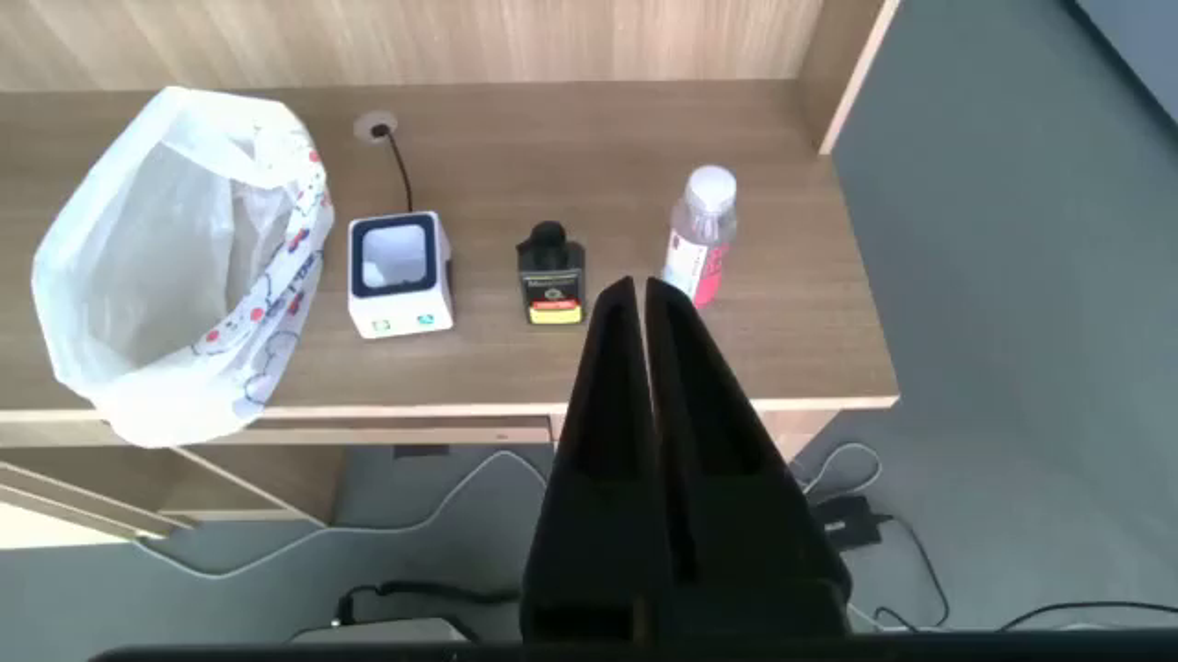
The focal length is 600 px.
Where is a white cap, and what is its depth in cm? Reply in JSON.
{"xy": [709, 192], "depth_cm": 46.1}
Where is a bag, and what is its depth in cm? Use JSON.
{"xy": [177, 263], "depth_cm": 64.7}
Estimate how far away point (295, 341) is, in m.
0.607
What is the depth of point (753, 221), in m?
0.676
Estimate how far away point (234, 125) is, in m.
0.639
